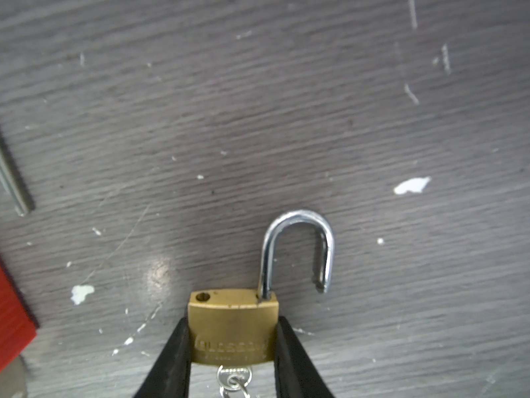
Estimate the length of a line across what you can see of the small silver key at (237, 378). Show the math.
Real size: about 1.6 cm
Edge pixels: (217, 378), (251, 379)
Apparent size = sqrt((251 - 217)^2 + (379 - 378)^2) = 34 px
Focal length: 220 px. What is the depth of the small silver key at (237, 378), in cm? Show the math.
Distance = focal length * real size / apparent size = 220 * 1.6 / 34 = 10.4 cm
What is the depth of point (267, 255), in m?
0.09
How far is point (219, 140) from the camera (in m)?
0.08
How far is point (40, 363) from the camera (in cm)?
10.1
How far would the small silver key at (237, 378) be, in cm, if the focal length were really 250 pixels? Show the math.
Distance = focal length * real size / apparent size = 250 * 1.6 / 34 = 11.8 cm
